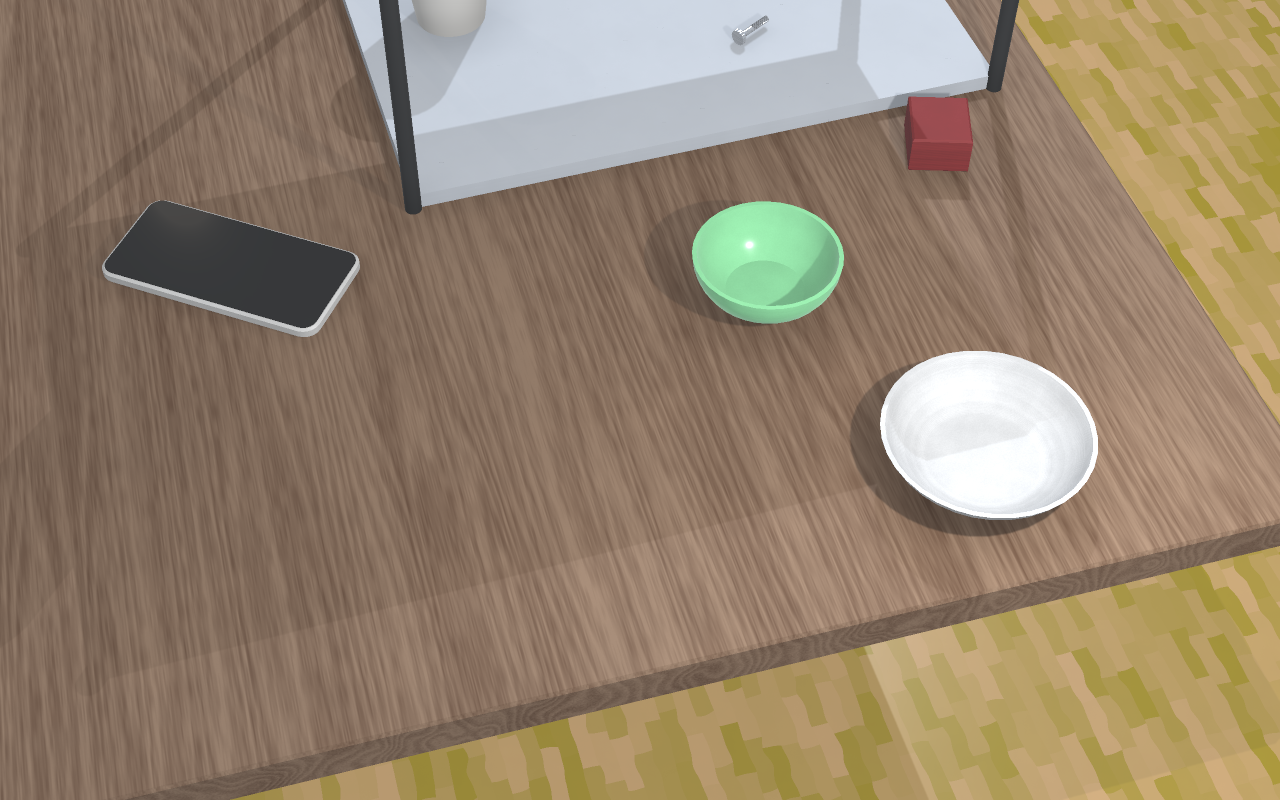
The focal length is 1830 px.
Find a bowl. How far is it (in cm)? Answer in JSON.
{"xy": [989, 435], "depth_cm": 112.9}
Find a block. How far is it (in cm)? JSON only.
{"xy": [938, 134], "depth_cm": 127.1}
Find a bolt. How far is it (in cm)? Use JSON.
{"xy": [742, 35], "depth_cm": 135.0}
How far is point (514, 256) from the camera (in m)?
1.232
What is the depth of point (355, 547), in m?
1.076
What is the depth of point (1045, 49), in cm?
232.6
